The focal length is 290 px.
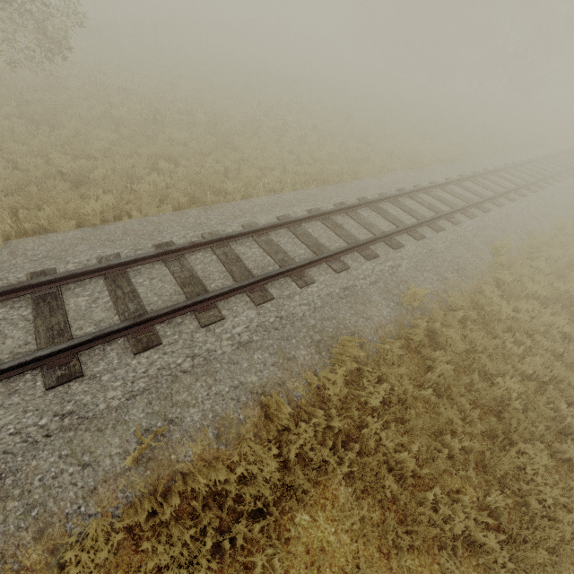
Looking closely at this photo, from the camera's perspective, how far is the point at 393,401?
485cm

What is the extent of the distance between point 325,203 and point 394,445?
686 cm

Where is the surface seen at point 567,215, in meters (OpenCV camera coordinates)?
(12.31, -3.13, 12.61)

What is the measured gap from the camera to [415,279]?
7164 millimetres

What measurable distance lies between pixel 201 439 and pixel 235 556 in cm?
136

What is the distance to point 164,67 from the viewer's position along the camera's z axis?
65.5ft

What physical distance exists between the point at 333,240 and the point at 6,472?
22.9 feet

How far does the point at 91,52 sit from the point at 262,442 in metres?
27.5

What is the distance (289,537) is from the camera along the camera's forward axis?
3.70 m

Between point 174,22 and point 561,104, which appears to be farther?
point 561,104

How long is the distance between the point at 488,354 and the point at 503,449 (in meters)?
1.90

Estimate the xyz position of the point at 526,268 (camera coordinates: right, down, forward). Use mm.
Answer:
(7131, -549, 8562)

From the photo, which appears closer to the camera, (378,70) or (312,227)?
(312,227)

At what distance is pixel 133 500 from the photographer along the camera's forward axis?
3.46 metres

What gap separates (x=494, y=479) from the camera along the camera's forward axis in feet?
14.4

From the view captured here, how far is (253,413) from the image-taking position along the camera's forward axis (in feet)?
14.2

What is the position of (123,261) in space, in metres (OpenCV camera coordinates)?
(-3.10, -0.48, 5.43)

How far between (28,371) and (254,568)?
3870 millimetres

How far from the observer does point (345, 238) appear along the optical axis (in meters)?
7.61

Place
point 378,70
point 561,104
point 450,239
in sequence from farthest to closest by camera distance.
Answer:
1. point 561,104
2. point 378,70
3. point 450,239

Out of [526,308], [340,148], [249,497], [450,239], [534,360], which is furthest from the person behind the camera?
[340,148]

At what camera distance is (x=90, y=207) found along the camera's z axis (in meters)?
6.54

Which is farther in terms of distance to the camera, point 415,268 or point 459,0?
point 459,0
